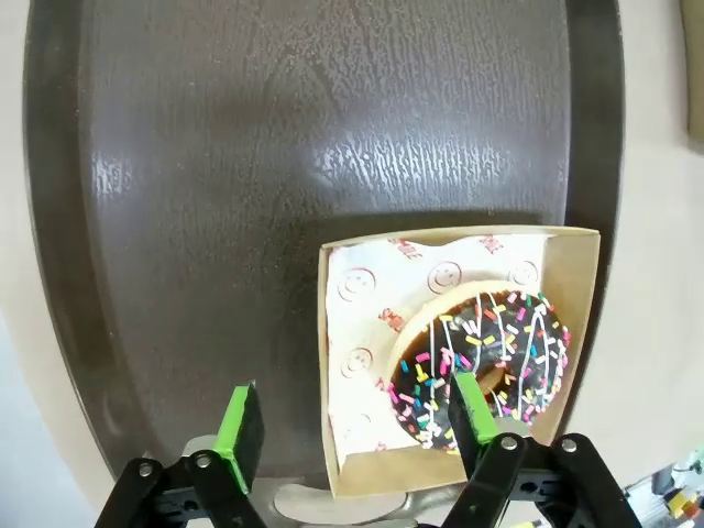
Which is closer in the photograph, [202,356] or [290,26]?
[290,26]

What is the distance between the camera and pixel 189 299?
19.0 centimetres

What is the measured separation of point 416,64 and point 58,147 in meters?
0.175

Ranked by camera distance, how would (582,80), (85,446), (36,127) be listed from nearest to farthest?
(36,127)
(582,80)
(85,446)

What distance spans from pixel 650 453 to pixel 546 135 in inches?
13.52

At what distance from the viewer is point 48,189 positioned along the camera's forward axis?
0.487 feet

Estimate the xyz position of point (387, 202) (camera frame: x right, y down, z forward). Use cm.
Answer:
(1.7, -3.1, 18.4)

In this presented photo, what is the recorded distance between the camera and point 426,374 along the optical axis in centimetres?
16.9

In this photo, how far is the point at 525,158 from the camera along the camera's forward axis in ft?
0.601

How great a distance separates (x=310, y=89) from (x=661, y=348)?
309 millimetres

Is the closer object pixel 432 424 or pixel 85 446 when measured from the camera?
pixel 432 424

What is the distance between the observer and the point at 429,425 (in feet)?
0.584

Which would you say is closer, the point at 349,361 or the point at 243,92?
the point at 243,92

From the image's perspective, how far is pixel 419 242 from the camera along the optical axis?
18.0 cm

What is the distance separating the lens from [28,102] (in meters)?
0.127

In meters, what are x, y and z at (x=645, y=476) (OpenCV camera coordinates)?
(0.319, 0.225, 0.304)

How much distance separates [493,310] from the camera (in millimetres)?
167

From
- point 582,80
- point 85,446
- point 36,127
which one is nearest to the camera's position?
point 36,127

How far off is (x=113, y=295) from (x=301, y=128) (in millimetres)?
130

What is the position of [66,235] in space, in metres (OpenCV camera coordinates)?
(-0.141, -0.017, 0.162)

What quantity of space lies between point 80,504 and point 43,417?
0.325 feet

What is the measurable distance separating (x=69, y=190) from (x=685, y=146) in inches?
14.59

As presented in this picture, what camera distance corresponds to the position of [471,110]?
6.84 inches
